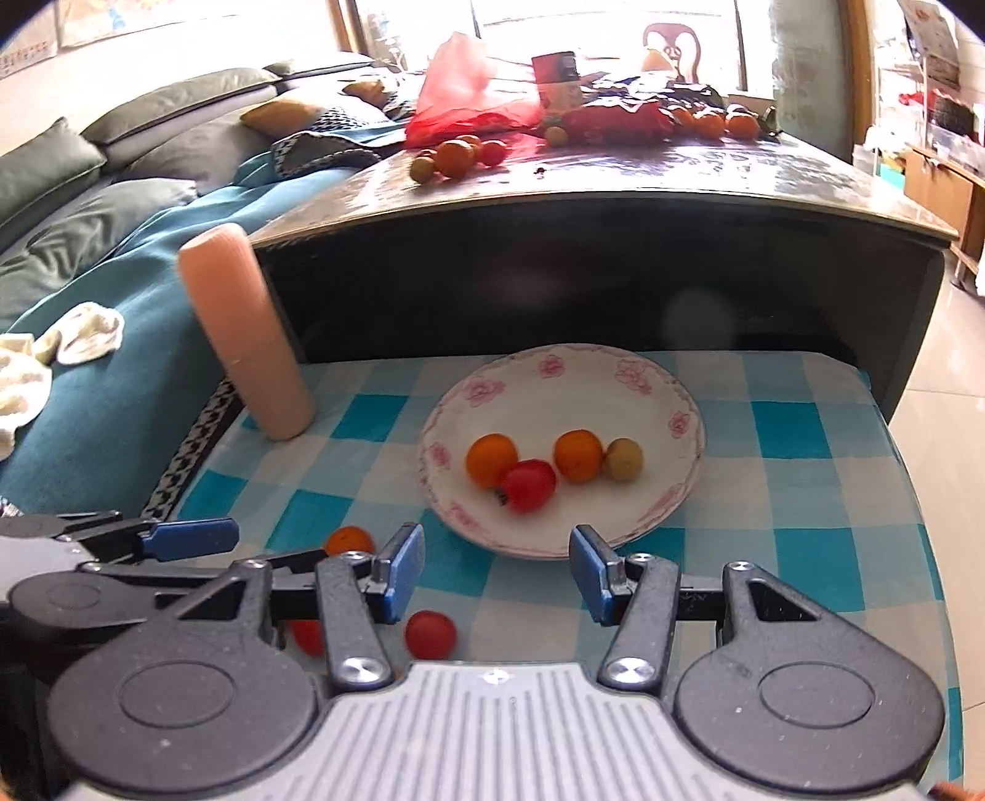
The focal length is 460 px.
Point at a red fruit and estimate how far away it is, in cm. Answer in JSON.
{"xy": [528, 488], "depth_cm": 26.2}
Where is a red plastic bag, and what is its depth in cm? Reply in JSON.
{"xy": [460, 98], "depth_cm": 60.5}
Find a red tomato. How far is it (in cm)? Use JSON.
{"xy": [306, 632], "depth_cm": 21.0}
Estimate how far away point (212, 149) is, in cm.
87.4
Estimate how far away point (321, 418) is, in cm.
39.5
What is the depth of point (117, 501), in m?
0.265
